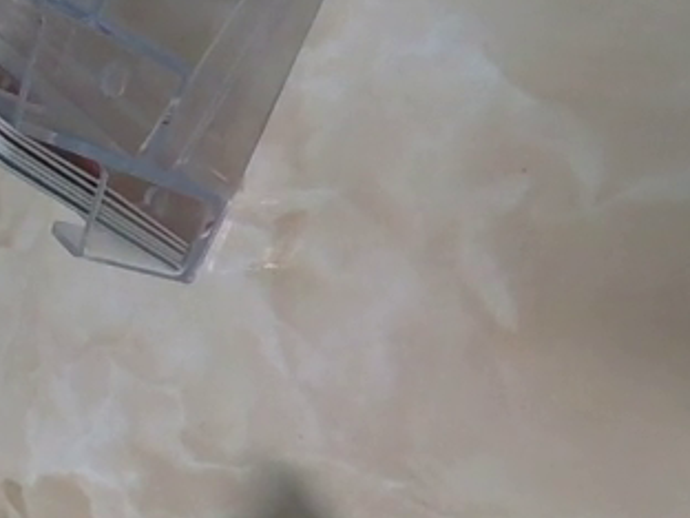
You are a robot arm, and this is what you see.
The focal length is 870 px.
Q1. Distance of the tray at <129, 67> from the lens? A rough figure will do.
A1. Approximately 21 cm

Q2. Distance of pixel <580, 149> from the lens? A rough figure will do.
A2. Approximately 14 cm

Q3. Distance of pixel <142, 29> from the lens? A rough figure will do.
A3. Approximately 21 cm

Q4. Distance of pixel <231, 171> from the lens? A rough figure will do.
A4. Approximately 19 cm

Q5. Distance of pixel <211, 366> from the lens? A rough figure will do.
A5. Approximately 19 cm

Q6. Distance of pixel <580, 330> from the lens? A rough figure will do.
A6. Approximately 14 cm

